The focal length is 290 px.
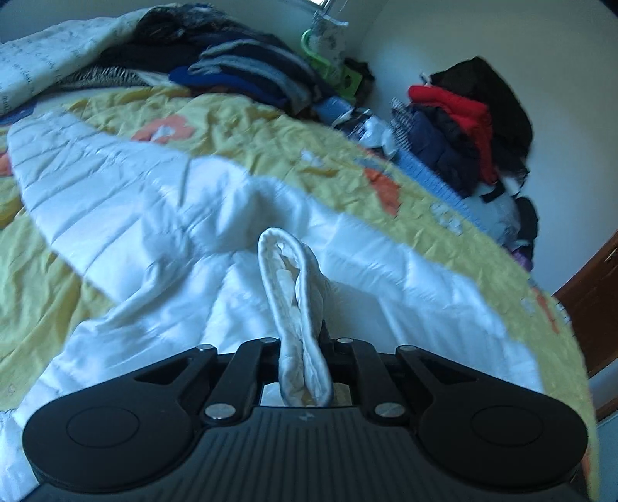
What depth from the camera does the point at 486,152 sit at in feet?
4.182

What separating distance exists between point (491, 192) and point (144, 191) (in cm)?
177.9

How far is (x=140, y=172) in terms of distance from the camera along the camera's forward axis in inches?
8.32

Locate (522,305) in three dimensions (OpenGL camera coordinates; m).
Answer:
(0.473, -0.107, -0.501)

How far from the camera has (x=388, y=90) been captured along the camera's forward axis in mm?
2100

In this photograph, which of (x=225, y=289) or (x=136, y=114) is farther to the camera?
(x=136, y=114)

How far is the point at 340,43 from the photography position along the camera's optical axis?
1.648 m

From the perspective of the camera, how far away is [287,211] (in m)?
0.287

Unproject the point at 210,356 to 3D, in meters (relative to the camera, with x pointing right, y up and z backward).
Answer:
(-0.031, -0.032, -0.086)

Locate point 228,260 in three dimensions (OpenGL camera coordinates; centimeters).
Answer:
(-5.4, -0.3, -19.7)

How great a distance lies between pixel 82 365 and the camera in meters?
0.122

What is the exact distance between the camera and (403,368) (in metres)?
0.084

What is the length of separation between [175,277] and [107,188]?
0.110 m

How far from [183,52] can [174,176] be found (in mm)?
571

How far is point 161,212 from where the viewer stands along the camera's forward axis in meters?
0.185

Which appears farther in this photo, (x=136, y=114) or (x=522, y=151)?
(x=522, y=151)

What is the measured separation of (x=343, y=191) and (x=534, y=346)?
47.5 centimetres

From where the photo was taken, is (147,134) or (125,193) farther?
(147,134)

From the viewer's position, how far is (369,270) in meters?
0.279

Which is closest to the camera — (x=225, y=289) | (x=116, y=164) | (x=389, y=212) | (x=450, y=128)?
(x=225, y=289)

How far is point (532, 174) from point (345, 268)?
208.1cm

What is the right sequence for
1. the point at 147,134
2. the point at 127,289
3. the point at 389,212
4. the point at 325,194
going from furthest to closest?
1. the point at 389,212
2. the point at 325,194
3. the point at 147,134
4. the point at 127,289

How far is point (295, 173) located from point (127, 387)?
14.05 inches
